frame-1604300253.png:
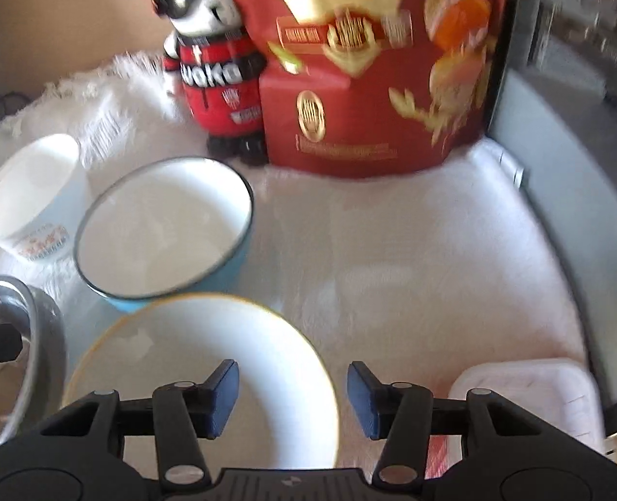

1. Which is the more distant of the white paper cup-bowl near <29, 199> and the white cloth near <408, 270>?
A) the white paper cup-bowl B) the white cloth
A) the white paper cup-bowl
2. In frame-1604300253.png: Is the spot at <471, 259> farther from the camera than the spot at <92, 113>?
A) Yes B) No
B) No
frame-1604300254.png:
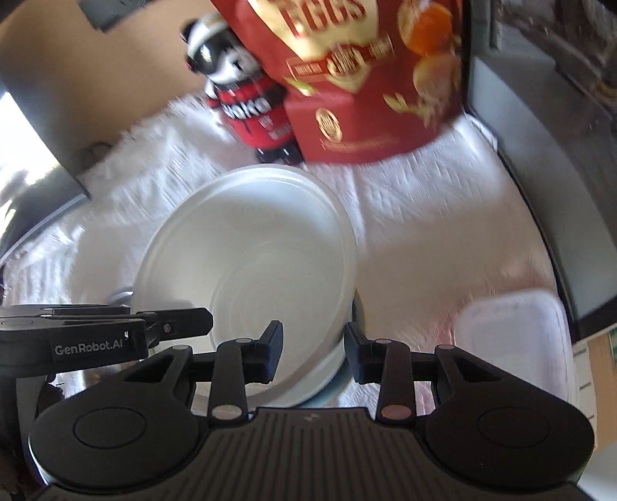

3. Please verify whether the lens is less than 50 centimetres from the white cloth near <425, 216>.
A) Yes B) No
A) Yes
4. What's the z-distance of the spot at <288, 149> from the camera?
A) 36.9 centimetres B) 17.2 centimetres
A) 36.9 centimetres
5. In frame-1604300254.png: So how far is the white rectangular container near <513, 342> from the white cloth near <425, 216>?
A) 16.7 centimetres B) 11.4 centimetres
A) 16.7 centimetres
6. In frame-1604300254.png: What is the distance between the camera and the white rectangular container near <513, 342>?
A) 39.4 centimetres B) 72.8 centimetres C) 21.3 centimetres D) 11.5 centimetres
C) 21.3 centimetres
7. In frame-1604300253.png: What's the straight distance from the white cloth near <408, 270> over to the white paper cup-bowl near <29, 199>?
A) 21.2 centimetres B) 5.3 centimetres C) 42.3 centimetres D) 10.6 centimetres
C) 42.3 centimetres
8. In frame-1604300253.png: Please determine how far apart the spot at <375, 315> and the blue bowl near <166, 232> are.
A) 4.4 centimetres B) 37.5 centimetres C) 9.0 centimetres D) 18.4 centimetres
D) 18.4 centimetres
